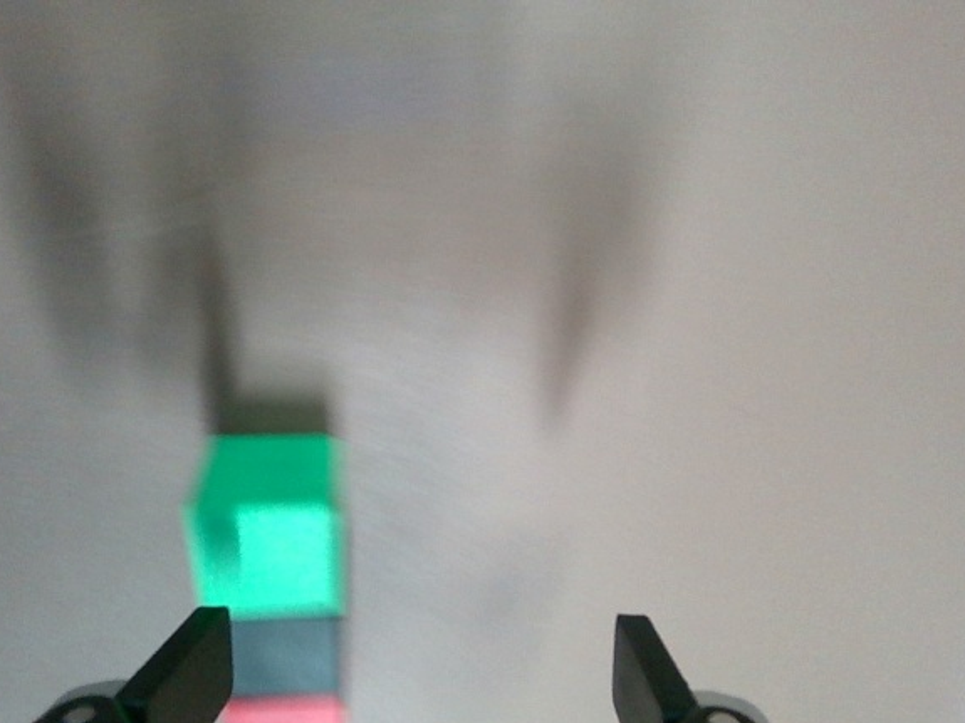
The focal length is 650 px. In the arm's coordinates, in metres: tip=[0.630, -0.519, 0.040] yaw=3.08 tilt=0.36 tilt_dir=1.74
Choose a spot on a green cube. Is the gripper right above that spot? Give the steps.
Green cube: at (264, 520)
Going straight down, the gripper lands at: (418, 529)
Error right in the image ≈ -0.036 m
Error up in the image ≈ 0.038 m
Image right, in the arm's axes = (cos(yaw), sin(yaw)) = (cos(3.08), sin(3.08)) = (-0.998, 0.062)
Image up, in the arm's axes = (-sin(yaw), cos(yaw)) = (-0.062, -0.998)
Move = error right × image right + error up × image up = -0.036 × (-0.998, 0.062) + 0.038 × (-0.062, -0.998) = (0.034, -0.040) m
Goal = tip + move = (0.630, -0.519) + (0.034, -0.040) = (0.664, -0.559) m
Length of the move = √(0.034² + (-0.040)²) = 0.052 m
Lined up (within 0.02 m)? 0.052 ≥ 0.02, so no
